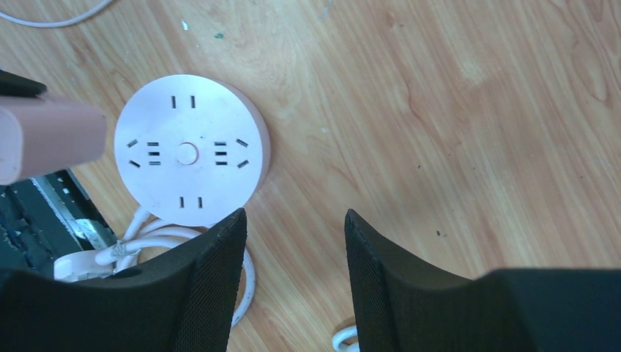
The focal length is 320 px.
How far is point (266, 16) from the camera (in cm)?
21.4
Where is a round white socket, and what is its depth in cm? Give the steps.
Position in the image: (192, 138)
Opposite edges: (126, 105), (254, 191)
Size in the image = √((254 − 126)² + (191 − 105)²) = 154 px
True size ≈ 9.9 cm
Depth = focal length × true size / size in the image = 320 × 9.9 / 154 = 20.6 cm
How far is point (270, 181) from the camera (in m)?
0.236
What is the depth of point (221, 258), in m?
0.100
